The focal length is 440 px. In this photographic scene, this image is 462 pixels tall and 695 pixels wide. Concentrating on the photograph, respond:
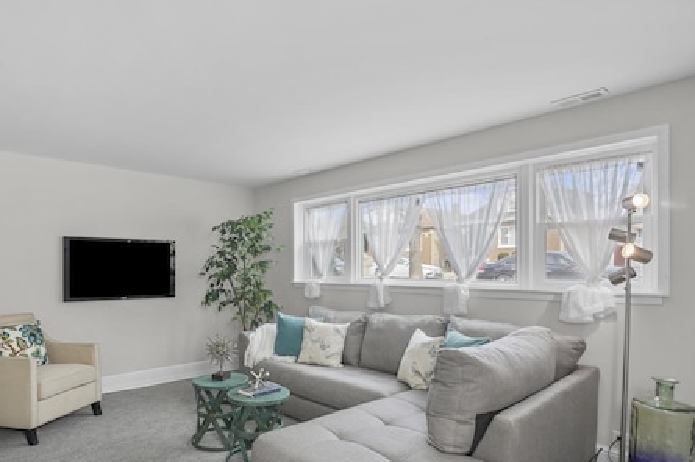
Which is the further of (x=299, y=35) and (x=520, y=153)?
(x=520, y=153)

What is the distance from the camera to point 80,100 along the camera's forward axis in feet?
9.59

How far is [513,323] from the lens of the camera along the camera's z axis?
11.6ft

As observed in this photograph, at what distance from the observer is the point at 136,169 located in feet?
16.0

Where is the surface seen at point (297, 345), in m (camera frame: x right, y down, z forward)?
(-0.49, 1.11, 4.11)

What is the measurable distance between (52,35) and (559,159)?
130 inches

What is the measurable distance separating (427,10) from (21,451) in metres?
3.90

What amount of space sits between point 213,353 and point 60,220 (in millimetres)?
2440

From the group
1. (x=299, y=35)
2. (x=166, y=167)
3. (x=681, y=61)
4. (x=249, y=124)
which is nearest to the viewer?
(x=299, y=35)

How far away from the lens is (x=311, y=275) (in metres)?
5.50

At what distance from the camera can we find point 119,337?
4.64m

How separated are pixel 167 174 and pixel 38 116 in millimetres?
1994

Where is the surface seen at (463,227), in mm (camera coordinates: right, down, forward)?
(1000, -18, 4009)

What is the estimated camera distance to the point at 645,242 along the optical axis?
3.05 m

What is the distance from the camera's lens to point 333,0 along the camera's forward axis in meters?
1.99

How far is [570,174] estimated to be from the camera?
3.41m

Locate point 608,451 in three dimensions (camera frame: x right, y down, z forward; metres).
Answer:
(1.70, 1.47, 2.95)

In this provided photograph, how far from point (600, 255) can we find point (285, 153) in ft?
9.16

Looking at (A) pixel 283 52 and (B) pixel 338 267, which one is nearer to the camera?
(A) pixel 283 52

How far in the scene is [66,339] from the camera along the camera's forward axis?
4.26m

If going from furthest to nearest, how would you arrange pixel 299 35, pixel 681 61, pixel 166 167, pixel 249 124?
pixel 166 167, pixel 249 124, pixel 681 61, pixel 299 35

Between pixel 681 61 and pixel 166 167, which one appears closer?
pixel 681 61

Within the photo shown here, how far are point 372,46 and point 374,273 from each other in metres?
2.77
